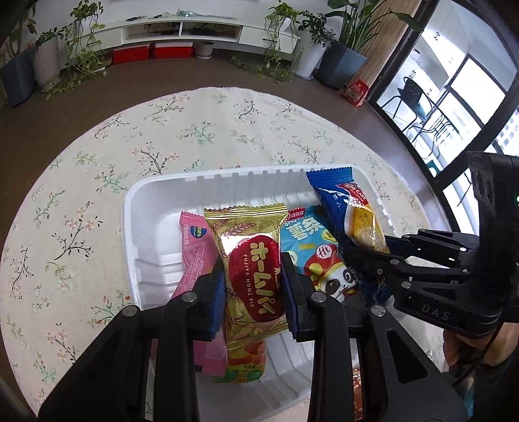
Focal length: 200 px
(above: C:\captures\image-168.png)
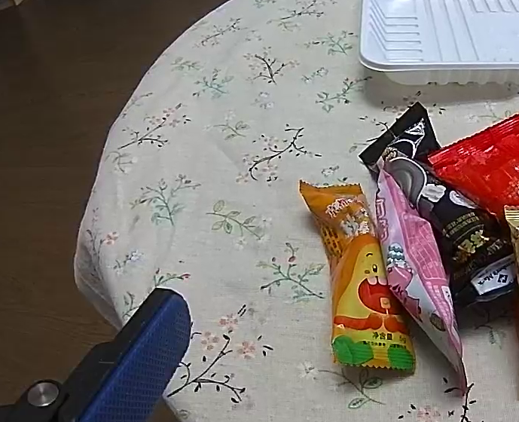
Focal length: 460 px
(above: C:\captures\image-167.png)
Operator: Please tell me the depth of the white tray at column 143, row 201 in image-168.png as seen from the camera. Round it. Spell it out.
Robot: five inches
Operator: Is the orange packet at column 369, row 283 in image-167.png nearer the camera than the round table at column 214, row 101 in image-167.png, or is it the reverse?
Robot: the orange packet
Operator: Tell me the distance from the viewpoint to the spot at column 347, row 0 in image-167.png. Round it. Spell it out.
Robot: eighteen inches
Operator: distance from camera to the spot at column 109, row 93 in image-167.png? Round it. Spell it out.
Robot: fifty-seven inches
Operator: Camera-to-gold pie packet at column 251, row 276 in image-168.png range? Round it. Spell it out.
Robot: four inches
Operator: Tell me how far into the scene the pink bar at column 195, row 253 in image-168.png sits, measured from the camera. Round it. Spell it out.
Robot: five inches
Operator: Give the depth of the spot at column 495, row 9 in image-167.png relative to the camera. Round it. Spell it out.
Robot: fifteen inches
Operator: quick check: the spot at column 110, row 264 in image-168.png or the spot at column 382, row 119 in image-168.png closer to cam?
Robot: the spot at column 110, row 264 in image-168.png
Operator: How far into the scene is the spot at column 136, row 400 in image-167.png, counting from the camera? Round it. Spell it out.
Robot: three inches
